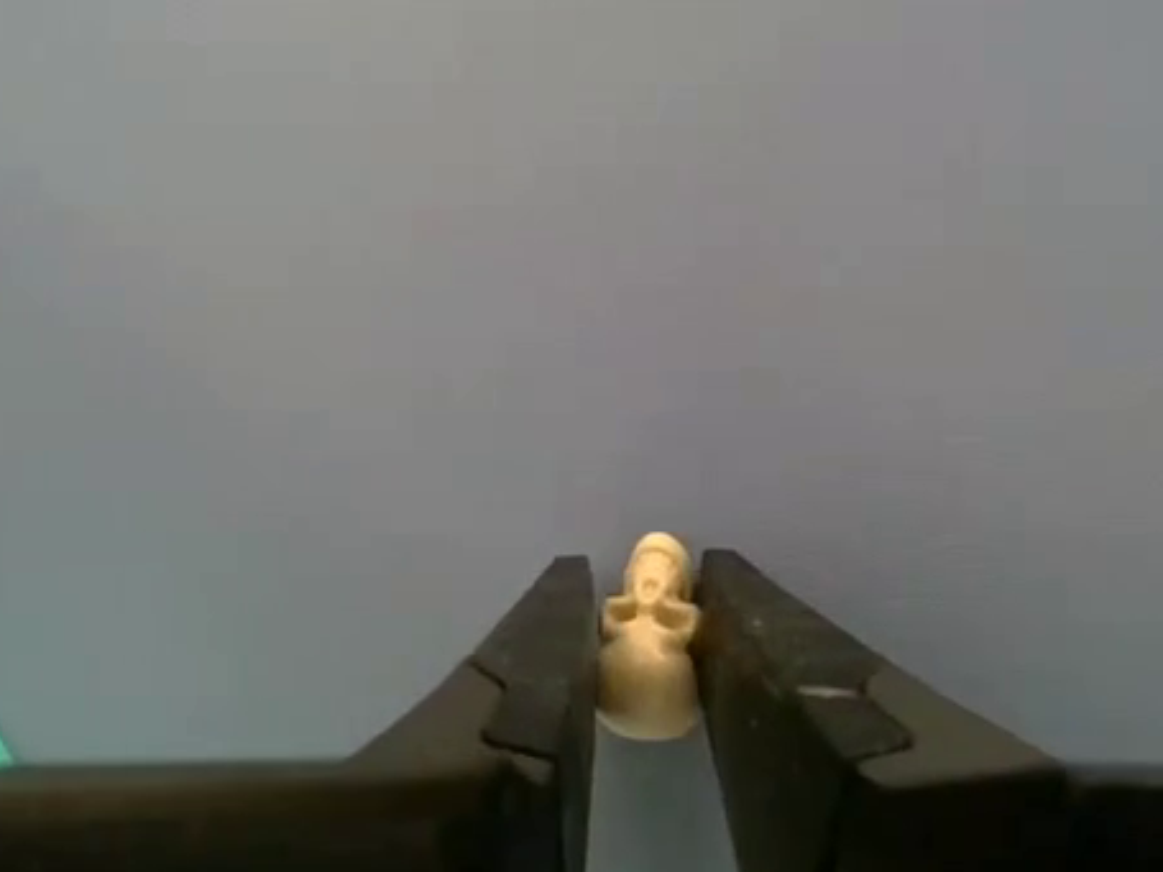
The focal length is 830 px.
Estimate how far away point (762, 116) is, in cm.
11.1
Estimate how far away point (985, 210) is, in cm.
9.9
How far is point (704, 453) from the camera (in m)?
0.107
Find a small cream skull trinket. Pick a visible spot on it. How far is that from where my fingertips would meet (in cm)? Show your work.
Where the fingertips would meet: pixel (650, 603), depth ≈ 10.9 cm
Small cream skull trinket: pixel (653, 617), depth ≈ 9.5 cm
Forward = object depth − fingertip depth = 9.5 − 10.9 = -1.4 cm
Right of the fingertips ≈ -0.1 cm
Down from the fingertips ≈ -0.1 cm
Straight-line distance = √(forward² + right² + down²) = √((-1.4)² + (-0.1)² + (-0.1)²) = 1.4 cm
